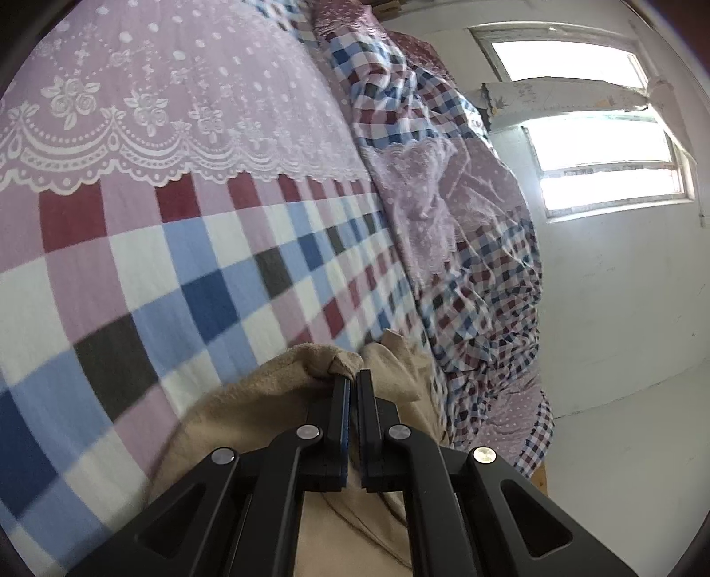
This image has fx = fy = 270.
1. depth of the point at (335, 289)
It's roughly 20.6 cm from the lens.
2. how far the point at (213, 278) from the point at (335, 158)
Approximately 21.9 cm.
3. How far is the point at (335, 158) from me, looking through this camera?
Roughly 26.0 cm.
4. Depth reading at the point at (545, 435)?
It's about 70.0 cm away.
